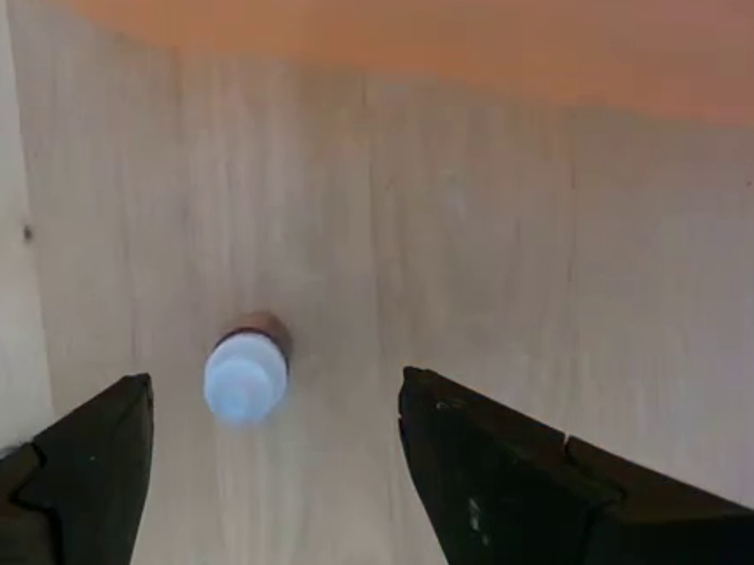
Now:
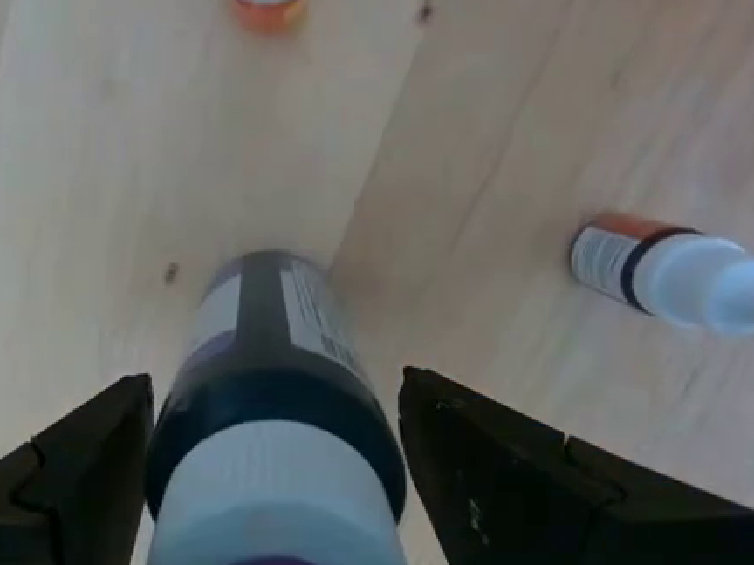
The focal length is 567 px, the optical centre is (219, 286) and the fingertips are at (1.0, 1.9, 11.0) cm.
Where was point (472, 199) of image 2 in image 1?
[131, 349]
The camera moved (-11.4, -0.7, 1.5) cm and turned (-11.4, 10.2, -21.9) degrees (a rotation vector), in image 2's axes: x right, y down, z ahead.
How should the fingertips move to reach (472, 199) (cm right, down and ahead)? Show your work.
Match in image 1: (131, 349)
Lens distortion: small
With the camera's turn undone = (131, 349) rotated by (11.4, -10.2, 21.9) degrees = (29, 179)
Disparity in x = 29 - 472 = -443 px
Pixels from centre = 29 - 219 = -190 px
Depth = (focal length · move right - pixels from centre · move ahead) / disparity = (567 · (-11.4) - (-190) · 1.5) / (-443) = (-6463.8 - (-285)) / (-443) = -6178.8 / (-443) = 13.9 cm
Right of the camera = (x - centre x) · depth / focal length = (472 - 219) · 13.9 / 567 = 6.2 cm
Down from the camera = (y - centre y) · depth / focal length = (199 - 286) · 13.9 / 567 = -2.1 cm
Offset = (right, down, depth) - fingertips = (6.2, -2.1, 13.9) - (1.0, 1.9, 11.0) = (5.2, -4.0, 2.9) cm
Between the fingers? no
